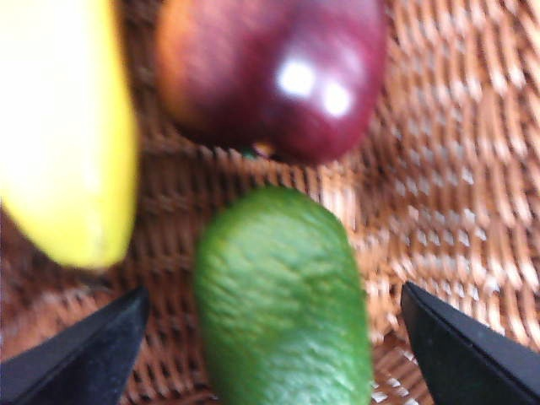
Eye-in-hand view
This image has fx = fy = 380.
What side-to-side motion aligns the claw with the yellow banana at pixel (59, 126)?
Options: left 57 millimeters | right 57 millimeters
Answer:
left 57 millimeters
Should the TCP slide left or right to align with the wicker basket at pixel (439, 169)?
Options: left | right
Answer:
right
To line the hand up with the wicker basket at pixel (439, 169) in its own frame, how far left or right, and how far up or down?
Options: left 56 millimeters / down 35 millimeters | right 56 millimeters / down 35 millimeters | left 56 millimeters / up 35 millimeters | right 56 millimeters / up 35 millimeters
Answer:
right 56 millimeters / up 35 millimeters
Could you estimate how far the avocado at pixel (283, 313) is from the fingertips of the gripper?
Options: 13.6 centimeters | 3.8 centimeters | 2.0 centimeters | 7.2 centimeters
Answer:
2.0 centimeters
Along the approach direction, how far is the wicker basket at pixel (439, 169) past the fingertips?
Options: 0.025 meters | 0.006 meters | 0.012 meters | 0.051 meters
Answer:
0.025 meters
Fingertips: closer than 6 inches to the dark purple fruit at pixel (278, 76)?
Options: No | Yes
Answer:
Yes
